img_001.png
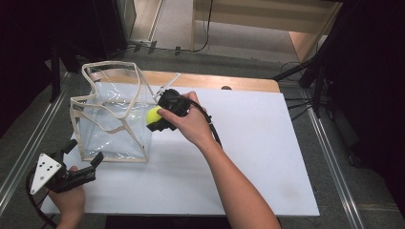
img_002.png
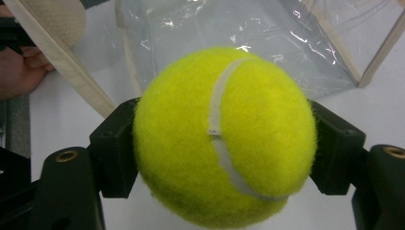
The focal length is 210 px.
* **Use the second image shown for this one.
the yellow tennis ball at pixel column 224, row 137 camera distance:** 6.2cm
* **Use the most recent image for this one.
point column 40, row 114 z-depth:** 27.9cm
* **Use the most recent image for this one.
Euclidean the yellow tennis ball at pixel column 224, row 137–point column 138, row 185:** 19.9cm
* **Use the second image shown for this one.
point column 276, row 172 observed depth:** 6.1cm
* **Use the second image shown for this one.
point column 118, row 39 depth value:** 29.9cm
